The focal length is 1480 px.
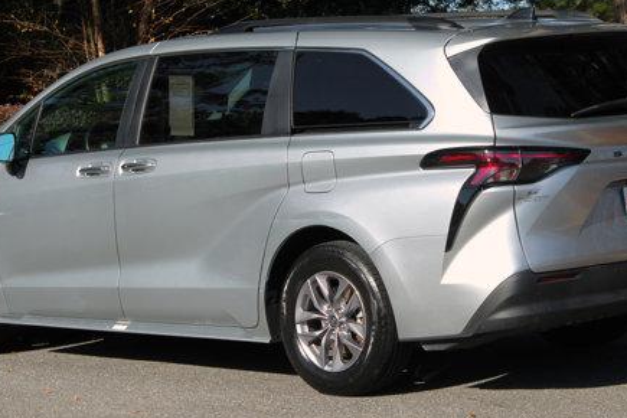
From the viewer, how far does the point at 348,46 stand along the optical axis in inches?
288

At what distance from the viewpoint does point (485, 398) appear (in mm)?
7114

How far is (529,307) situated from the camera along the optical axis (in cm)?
663

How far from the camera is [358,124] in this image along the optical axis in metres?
7.10

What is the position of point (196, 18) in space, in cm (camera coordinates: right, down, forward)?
(-138, -226, 1740)

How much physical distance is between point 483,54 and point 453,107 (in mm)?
339

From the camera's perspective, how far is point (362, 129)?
707 cm

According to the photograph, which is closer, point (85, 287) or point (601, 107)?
point (601, 107)

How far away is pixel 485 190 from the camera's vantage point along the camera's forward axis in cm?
658

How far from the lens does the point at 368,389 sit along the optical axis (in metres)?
7.08

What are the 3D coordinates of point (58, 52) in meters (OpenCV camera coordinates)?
(-2.94, -1.80, 16.96)

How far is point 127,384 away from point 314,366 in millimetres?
1209

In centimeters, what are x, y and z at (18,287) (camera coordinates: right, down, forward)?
(-171, 46, 854)

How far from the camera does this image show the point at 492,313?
260 inches

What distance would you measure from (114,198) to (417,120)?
197 cm

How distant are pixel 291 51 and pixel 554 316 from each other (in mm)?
1936

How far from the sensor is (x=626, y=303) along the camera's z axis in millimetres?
6942

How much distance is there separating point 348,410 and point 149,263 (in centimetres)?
155

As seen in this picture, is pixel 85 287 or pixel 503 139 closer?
pixel 503 139

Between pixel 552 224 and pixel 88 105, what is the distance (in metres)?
3.11
